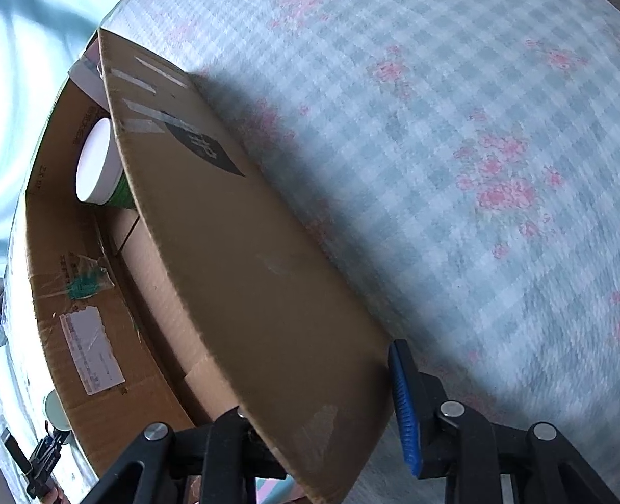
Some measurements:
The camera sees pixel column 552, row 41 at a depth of 18 centimetres.
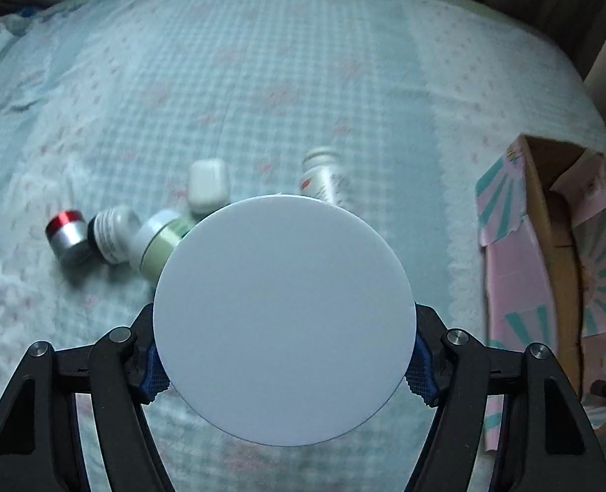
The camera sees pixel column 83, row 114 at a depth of 34 centimetres.
